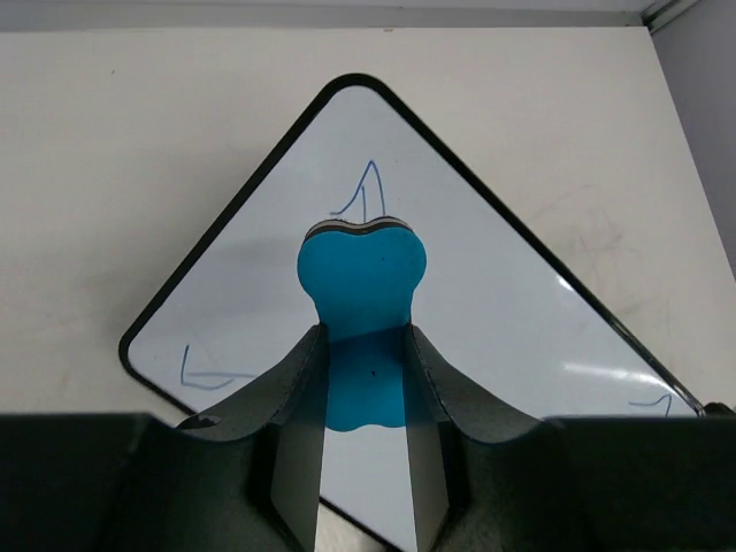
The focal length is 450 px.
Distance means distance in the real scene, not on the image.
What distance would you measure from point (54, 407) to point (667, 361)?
1.856 ft

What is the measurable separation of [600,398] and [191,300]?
0.242 metres

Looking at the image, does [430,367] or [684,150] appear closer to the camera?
[430,367]

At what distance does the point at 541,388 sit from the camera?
0.263 metres

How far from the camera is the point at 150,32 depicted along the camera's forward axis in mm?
321

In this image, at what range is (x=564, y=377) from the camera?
0.852 ft

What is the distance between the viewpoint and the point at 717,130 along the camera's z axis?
0.587m

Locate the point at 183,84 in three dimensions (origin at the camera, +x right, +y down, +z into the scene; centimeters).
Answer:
(-13.5, -14.4, 32.4)

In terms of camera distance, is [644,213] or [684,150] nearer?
[644,213]

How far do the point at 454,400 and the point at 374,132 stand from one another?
0.161 m

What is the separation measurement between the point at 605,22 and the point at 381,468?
0.604 meters

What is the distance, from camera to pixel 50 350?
10.41 inches

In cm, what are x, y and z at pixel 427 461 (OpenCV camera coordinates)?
(1.0, 3.1, 7.8)

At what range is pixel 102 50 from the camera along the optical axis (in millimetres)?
305

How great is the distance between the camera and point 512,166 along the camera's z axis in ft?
1.470

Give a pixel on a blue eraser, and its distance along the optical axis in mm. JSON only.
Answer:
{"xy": [362, 271], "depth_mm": 135}

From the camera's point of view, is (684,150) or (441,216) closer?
(441,216)

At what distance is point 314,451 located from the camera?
10.1cm
